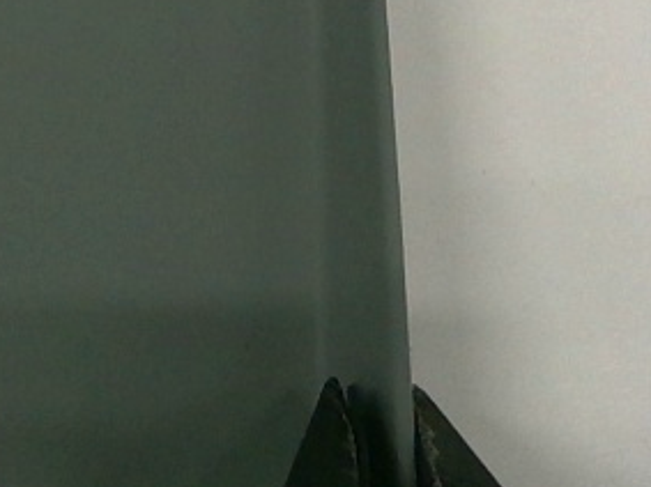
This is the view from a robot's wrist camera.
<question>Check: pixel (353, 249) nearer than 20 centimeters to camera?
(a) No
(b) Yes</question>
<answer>(b) Yes</answer>
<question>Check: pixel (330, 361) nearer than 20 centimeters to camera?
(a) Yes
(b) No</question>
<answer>(a) Yes</answer>
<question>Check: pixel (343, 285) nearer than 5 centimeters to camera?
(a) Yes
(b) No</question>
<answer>(b) No</answer>
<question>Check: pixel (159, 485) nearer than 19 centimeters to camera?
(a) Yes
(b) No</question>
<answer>(a) Yes</answer>
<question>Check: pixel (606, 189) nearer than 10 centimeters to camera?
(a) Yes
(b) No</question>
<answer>(b) No</answer>
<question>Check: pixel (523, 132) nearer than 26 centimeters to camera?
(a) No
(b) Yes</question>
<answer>(b) Yes</answer>
